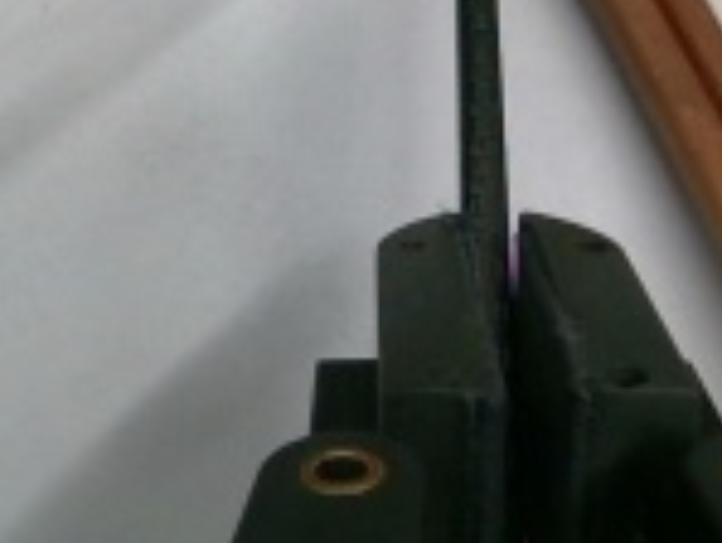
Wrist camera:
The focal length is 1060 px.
The depth of the surface at column 385, row 516 is 0.067 metres.
In this image, the surface at column 235, row 496 is behind the surface at column 438, row 351 by roughly 0.049 metres.
A straight line from the surface at column 172, row 332 to the surface at column 172, row 424 would be 0.012 metres long.
The surface at column 438, row 351 lies at a distance from the surface at column 254, row 424 of about 0.058 metres.
The photo places the surface at column 172, row 424 at a depth of 0.134 metres.
